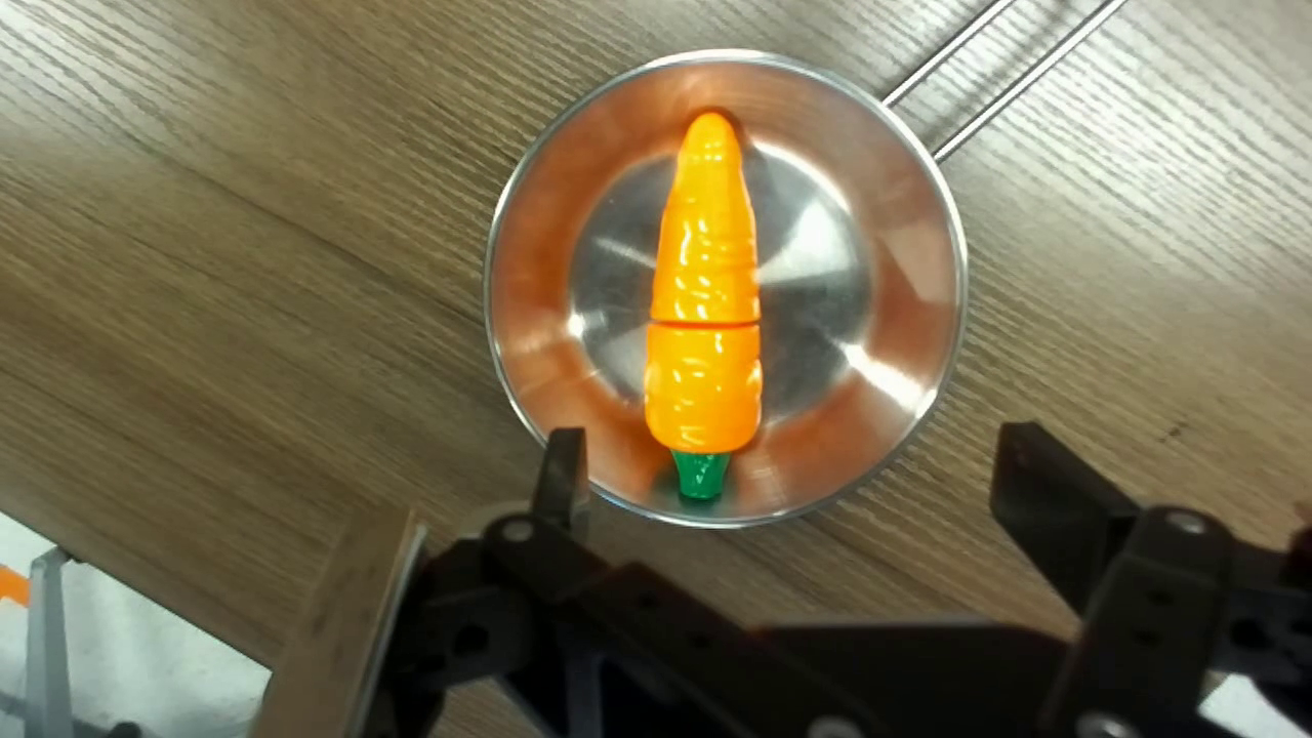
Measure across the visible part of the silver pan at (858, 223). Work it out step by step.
True span ≈ 12.1 cm
Opposite edges: (567, 110), (965, 296)
Apparent span = √((965 − 567)² + (296 − 110)²) = 439 px
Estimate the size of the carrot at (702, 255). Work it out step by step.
True span ≈ 10.8 cm
Opposite edges: (702, 115), (702, 497)
Apparent span = 497 − 115 = 382 px
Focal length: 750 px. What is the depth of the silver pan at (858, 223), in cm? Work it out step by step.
Depth = focal length × true span ÷ apparent span = 750 × 12.1 ÷ 439 = 20.7 cm
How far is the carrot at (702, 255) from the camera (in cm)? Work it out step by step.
Depth = focal length × true span ÷ apparent span = 750 × 10.8 ÷ 382 = 21.2 cm
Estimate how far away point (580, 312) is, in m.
0.236
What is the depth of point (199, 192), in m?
0.243
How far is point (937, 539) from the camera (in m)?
0.250
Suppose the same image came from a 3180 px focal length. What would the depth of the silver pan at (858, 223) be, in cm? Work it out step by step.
Depth = focal length × true span ÷ apparent span = 3180 × 12.1 ÷ 439 = 87.6 cm
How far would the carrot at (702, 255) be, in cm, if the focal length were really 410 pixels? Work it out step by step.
Depth = focal length × true span ÷ apparent span = 410 × 10.8 ÷ 382 = 11.6 cm
